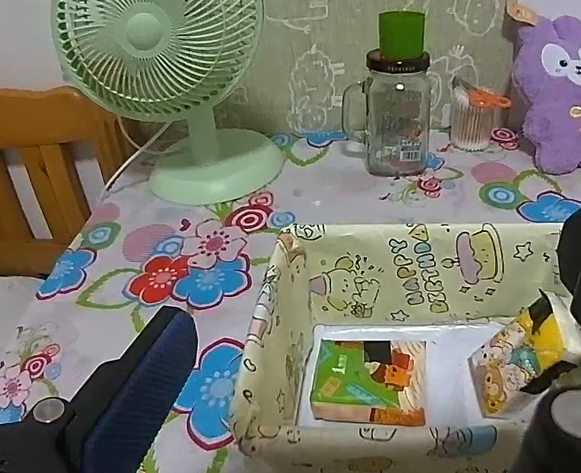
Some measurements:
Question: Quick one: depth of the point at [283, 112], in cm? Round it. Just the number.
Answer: 65

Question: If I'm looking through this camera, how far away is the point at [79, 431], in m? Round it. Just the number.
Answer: 0.08

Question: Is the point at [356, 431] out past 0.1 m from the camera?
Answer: yes

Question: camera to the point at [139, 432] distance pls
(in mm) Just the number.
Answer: 93

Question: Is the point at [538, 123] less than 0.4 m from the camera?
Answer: no

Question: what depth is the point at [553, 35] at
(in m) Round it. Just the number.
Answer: 0.50

